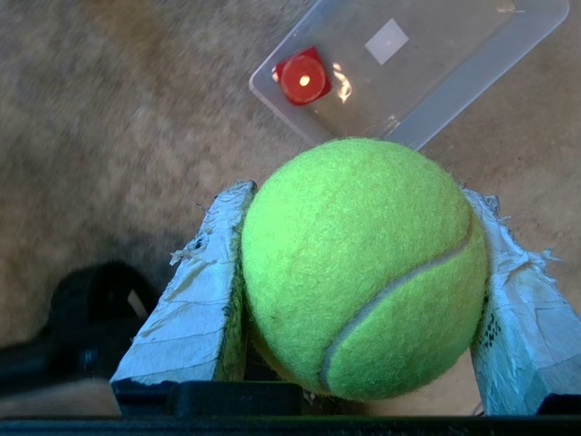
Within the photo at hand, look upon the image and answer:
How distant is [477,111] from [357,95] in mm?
152

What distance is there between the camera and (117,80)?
0.473 meters

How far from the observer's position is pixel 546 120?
467 mm

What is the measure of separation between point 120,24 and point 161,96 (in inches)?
3.32

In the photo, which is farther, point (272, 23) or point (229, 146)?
point (229, 146)

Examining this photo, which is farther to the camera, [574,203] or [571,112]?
[574,203]

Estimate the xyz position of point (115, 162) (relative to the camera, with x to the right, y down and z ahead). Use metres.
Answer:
(-0.224, -0.071, 0.518)

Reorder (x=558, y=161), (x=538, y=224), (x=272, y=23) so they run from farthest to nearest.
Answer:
1. (x=538, y=224)
2. (x=558, y=161)
3. (x=272, y=23)

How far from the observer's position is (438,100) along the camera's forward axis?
1.440 feet

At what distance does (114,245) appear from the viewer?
1.883 ft

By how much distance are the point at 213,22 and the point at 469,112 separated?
1.053 ft

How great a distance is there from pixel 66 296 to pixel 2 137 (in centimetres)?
21.5

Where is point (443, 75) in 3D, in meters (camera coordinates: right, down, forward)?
(0.183, -0.169, 0.450)

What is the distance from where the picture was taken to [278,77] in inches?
16.34

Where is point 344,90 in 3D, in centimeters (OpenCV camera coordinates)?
(6.5, -15.2, 46.3)

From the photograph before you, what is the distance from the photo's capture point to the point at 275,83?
1.510 ft

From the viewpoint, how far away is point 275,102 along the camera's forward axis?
0.470m

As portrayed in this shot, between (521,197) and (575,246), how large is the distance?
0.130 m

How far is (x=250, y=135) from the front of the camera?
1.620 ft

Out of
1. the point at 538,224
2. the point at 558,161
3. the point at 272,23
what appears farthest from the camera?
the point at 538,224

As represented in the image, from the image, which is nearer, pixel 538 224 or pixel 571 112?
pixel 571 112

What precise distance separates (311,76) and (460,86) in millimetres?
167

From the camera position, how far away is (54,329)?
47.2 cm
